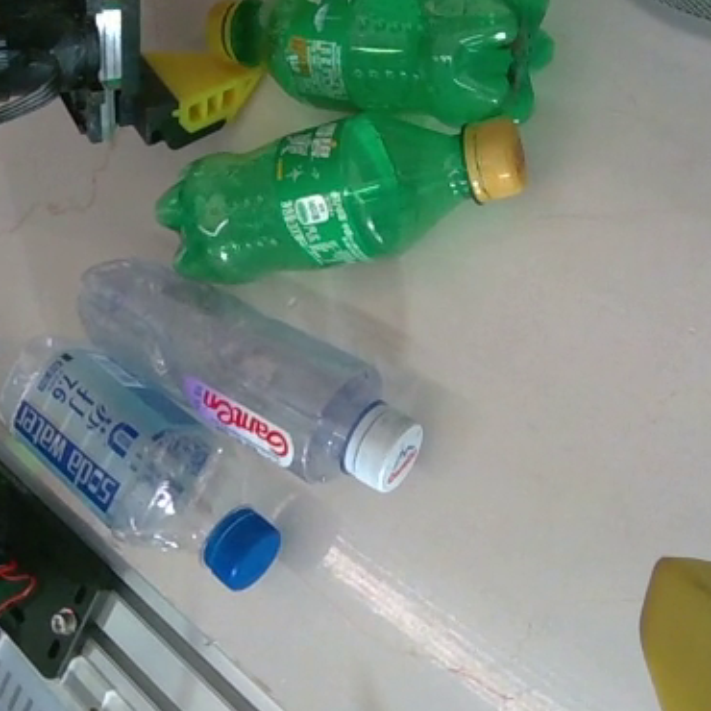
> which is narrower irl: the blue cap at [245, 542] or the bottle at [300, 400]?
The blue cap.
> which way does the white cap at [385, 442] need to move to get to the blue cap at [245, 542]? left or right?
Left.
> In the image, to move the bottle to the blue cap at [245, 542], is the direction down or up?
Down.
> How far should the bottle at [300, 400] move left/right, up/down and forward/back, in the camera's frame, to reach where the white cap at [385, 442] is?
Right by 32 mm; down by 15 mm; back by 11 mm.
